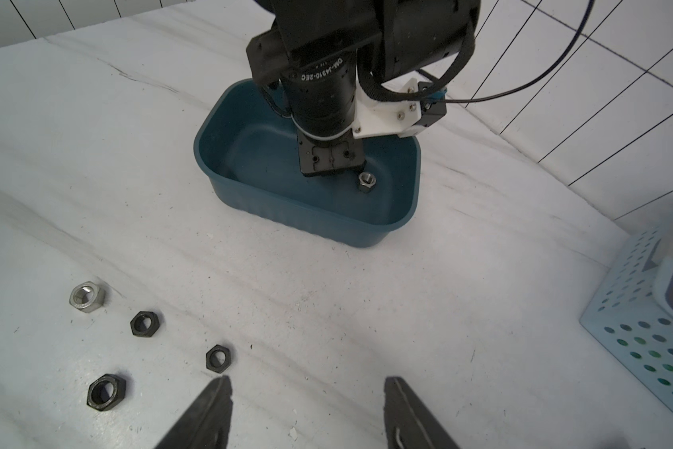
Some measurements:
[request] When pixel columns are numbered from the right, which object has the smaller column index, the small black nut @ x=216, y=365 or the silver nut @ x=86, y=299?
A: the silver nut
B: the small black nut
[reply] B: the small black nut
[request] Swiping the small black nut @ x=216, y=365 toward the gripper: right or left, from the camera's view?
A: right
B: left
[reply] A: right
